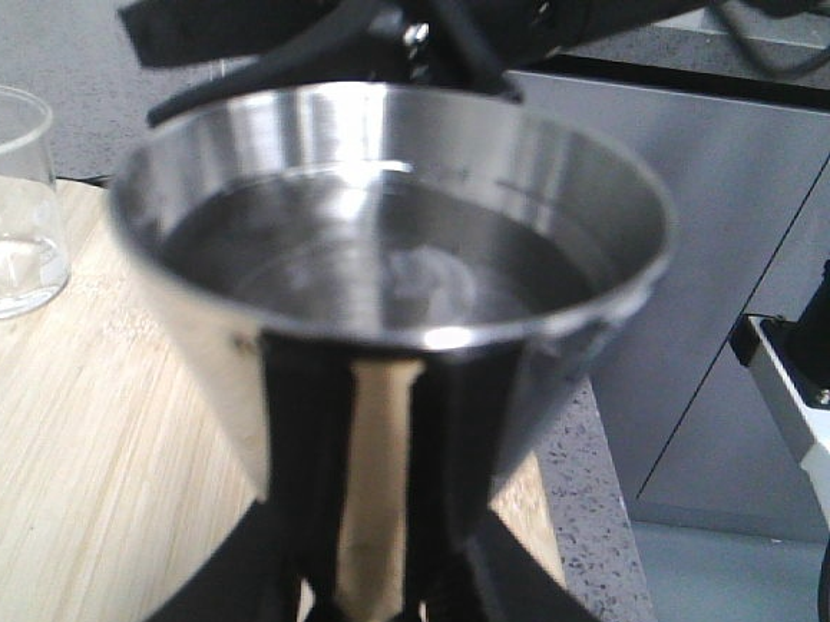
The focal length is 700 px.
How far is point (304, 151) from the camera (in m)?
0.094
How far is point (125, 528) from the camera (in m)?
0.179
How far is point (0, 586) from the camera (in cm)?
16.4
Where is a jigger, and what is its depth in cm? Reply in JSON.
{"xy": [386, 271], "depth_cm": 9.8}
